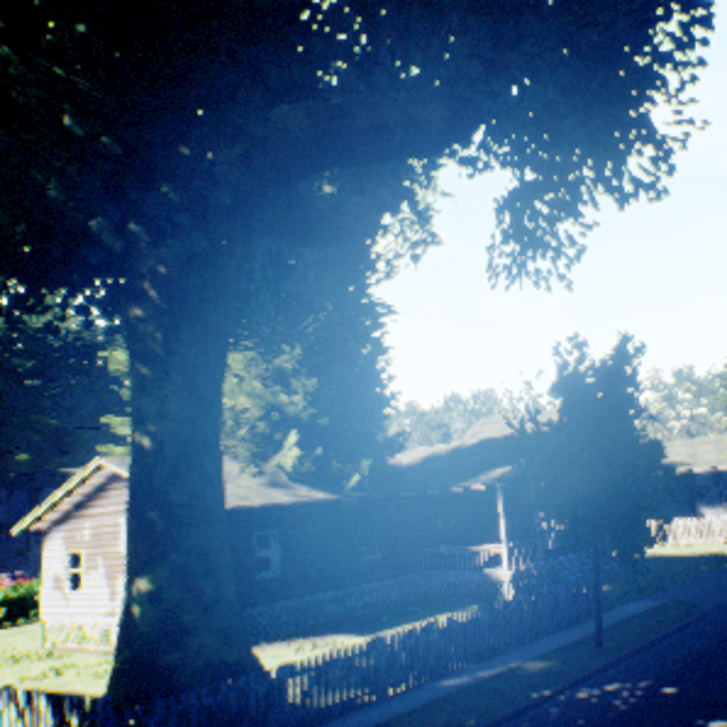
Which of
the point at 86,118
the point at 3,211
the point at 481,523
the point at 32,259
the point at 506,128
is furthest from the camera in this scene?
the point at 481,523

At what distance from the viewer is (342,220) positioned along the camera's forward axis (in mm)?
20032

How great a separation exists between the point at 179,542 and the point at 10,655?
67.0 feet

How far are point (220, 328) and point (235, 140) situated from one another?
3.84m

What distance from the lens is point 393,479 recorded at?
1358 inches

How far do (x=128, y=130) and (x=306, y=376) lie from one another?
2146 cm

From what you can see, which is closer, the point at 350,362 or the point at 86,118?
the point at 86,118

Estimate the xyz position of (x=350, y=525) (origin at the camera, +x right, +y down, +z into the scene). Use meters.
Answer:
(-0.28, 6.27, 31.21)

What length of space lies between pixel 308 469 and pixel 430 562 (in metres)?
7.14

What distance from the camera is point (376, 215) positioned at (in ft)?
69.4

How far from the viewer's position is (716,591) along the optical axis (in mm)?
25001

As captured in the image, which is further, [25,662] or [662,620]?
[25,662]

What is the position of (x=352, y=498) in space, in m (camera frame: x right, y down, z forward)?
(-0.19, 5.10, 30.37)

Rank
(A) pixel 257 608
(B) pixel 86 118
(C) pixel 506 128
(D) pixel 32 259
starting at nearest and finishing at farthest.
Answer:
(B) pixel 86 118
(C) pixel 506 128
(D) pixel 32 259
(A) pixel 257 608

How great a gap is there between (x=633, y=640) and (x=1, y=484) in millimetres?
73260

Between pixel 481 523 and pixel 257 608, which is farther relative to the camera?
pixel 481 523

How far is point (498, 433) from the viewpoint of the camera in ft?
184

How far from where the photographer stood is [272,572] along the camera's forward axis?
3047 centimetres

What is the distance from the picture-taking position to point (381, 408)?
4918cm

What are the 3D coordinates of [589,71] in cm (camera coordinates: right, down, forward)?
(650, -839, 2137)

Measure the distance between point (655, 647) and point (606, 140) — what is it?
44.3ft

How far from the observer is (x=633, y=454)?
19049mm

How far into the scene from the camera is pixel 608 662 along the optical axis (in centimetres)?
1697
